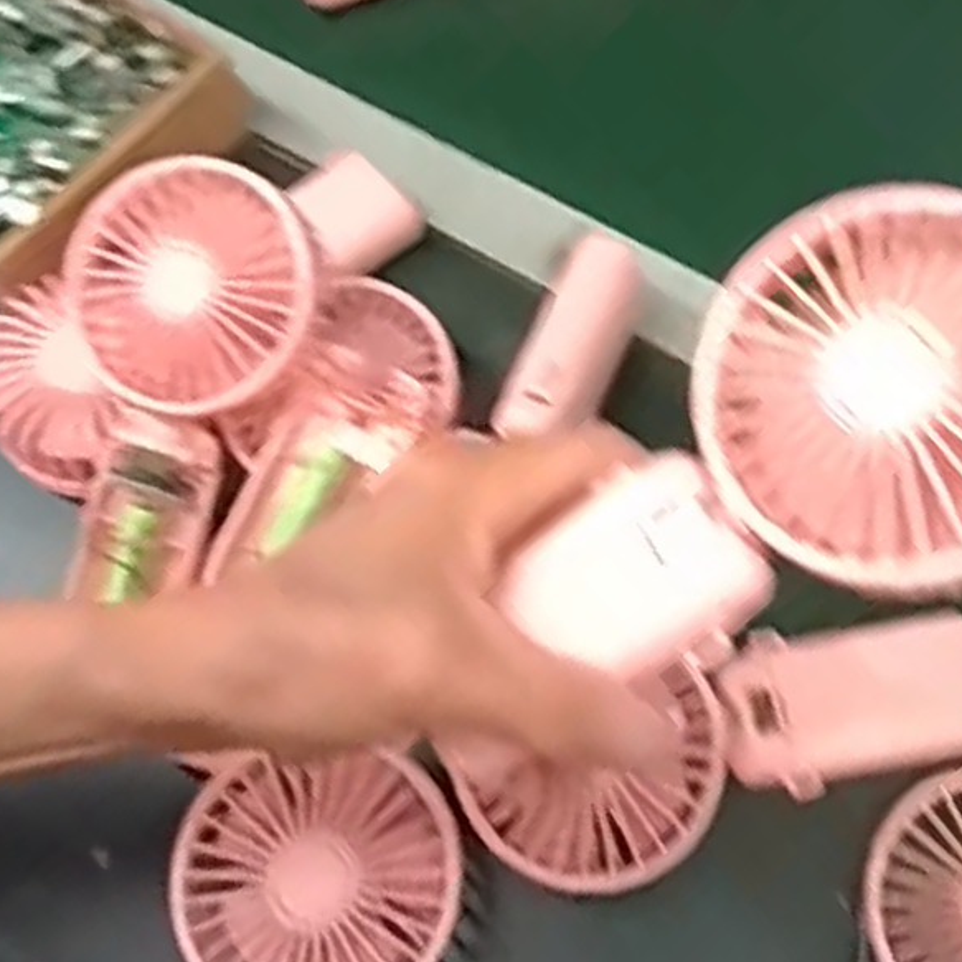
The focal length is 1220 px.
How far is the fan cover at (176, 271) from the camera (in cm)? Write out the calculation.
Opposite edges: (191, 155), (191, 417)
Real span ~ 9.2 cm
Apparent span = 417 - 155 = 262 px
Distance from the camera = focal length * real span / apparent span = 1220 * 9.2 / 262 = 42.8 cm
